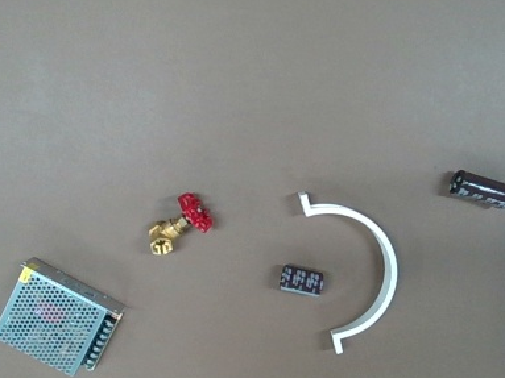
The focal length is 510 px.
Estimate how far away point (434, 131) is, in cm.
59.0
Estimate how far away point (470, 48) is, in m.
0.57
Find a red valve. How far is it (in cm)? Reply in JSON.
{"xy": [195, 214], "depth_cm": 57.9}
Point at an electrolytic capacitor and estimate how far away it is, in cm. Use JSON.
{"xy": [495, 194], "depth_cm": 57.2}
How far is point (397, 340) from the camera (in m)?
0.63
